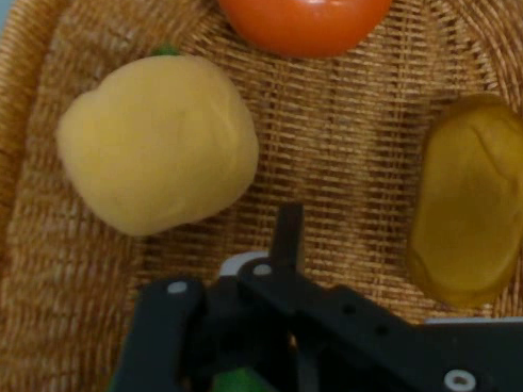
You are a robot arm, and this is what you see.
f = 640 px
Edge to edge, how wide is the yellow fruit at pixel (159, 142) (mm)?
76 millimetres
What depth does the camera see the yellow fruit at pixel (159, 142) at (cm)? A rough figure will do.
25 centimetres
